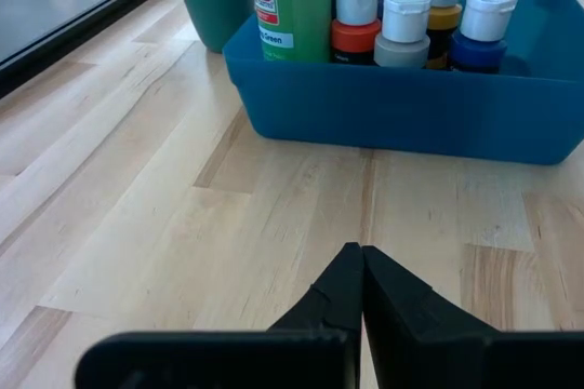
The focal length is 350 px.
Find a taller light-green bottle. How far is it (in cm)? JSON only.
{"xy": [295, 21], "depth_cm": 21.0}
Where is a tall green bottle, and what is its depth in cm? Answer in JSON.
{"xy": [223, 25], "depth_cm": 35.8}
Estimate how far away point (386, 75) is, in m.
0.21
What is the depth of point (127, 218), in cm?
22.4
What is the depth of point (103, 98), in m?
0.32
